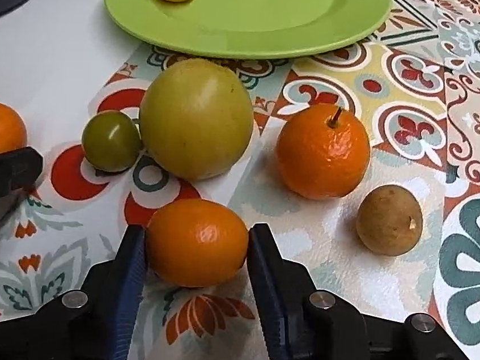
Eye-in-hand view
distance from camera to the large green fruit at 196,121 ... 13.3 cm
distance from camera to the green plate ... 23.0 cm
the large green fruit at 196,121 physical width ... 4.7 cm
